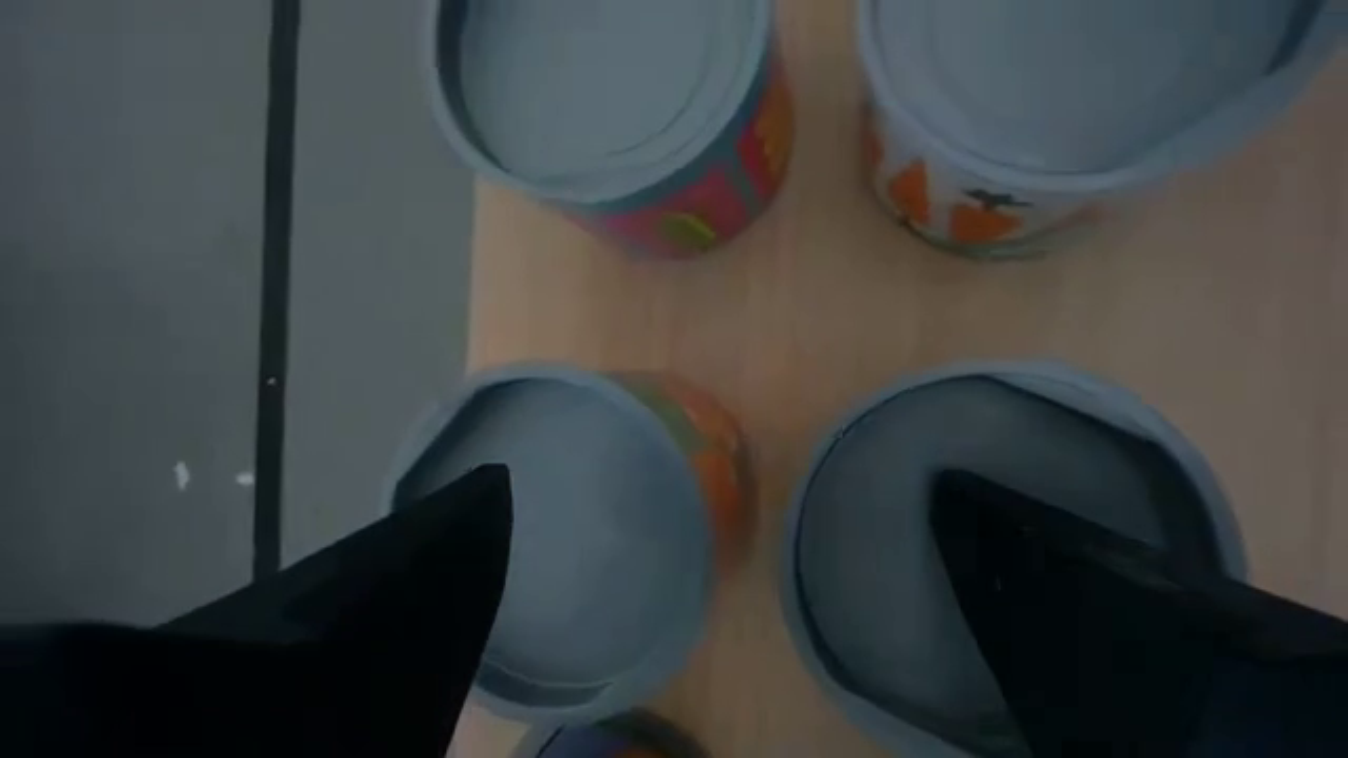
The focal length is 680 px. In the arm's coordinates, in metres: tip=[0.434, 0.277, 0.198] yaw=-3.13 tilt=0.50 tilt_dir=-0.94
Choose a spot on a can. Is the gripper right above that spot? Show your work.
Can: pixel (620, 449)
Spot straight below the gripper: (791, 479)
Error right in the image ≈ -0.019 m
Error up in the image ≈ 0.009 m
Image right, in the arm's axes = (cos(yaw), sin(yaw)) = (cos(-3.13), sin(-3.13)) = (-1.000, -0.012)
Image up, in the arm's axes = (-sin(yaw), cos(yaw)) = (0.012, -1.000)
Move = error right × image right + error up × image up = -0.019 × (-1.000, -0.012) + 0.009 × (0.012, -1.000) = (0.019, -0.009) m
Goal = tip + move = (0.434, 0.277) + (0.019, -0.009) = (0.453, 0.268) m
Distance to move = √(0.019² + (-0.009)²) = 0.021 m
Lined up (within 0.02 m)? 0.021 ≥ 0.02, so no
